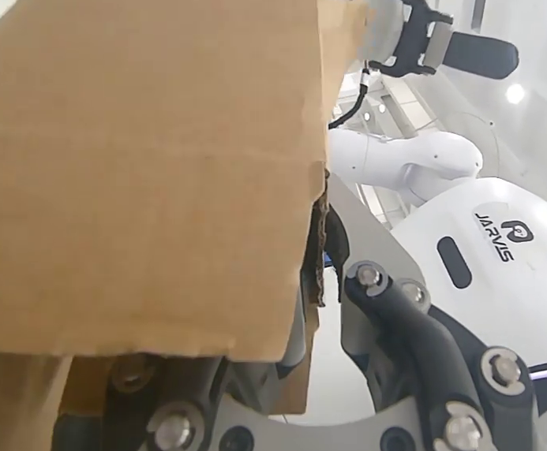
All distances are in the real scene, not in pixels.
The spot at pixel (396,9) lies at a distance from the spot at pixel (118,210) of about 21.1 centimetres.
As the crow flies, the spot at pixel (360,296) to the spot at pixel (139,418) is 4.8 centimetres.
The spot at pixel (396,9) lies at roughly 20.2 centimetres from the camera.
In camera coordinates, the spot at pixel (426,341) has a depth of 7.3 centimetres.
